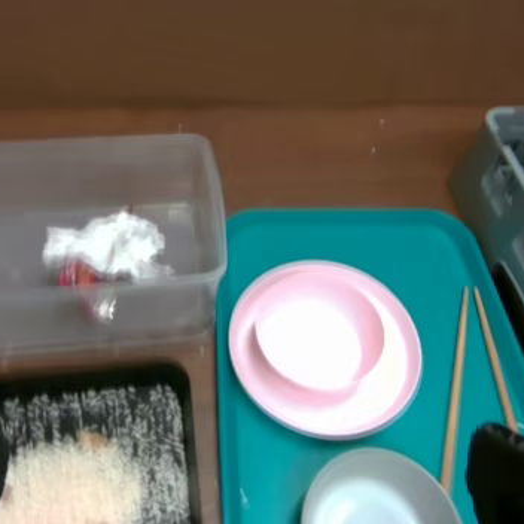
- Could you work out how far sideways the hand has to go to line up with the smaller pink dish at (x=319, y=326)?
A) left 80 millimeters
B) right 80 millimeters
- B) right 80 millimeters
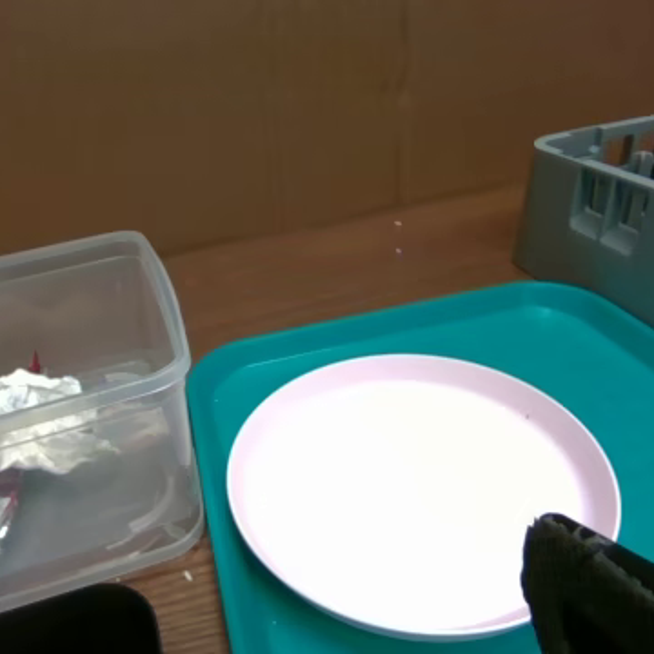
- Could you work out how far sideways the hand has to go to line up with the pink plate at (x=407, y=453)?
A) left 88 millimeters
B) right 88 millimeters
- B) right 88 millimeters
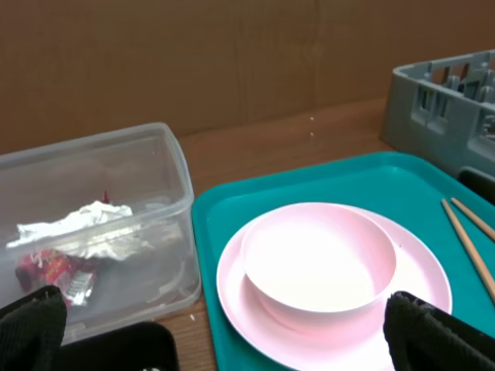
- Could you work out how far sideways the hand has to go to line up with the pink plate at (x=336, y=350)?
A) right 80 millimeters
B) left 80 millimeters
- A) right 80 millimeters
